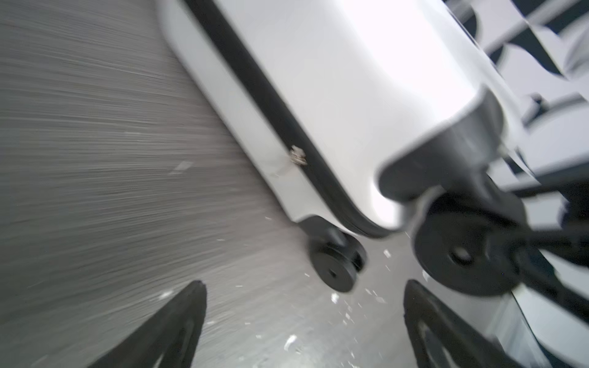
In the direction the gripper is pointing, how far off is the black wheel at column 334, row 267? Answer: roughly 4.3 inches
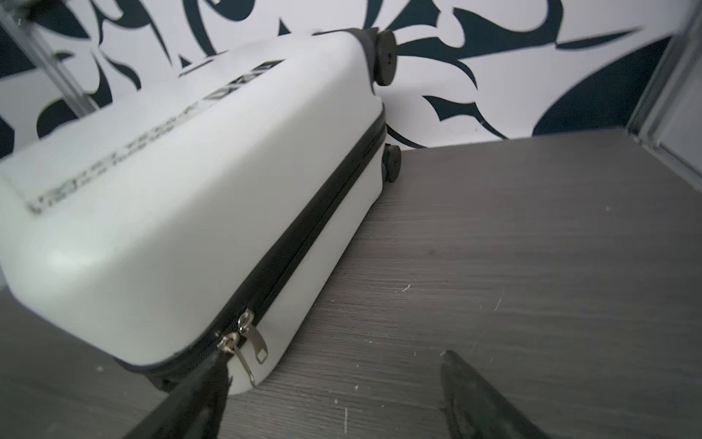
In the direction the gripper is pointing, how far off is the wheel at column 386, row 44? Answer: roughly 11.4 inches
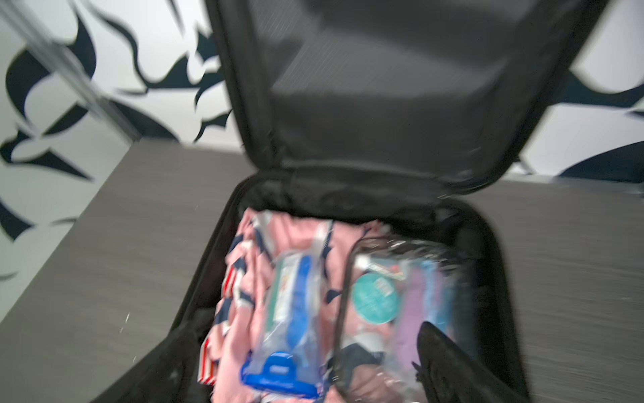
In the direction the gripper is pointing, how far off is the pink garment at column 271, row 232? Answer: roughly 8.8 inches
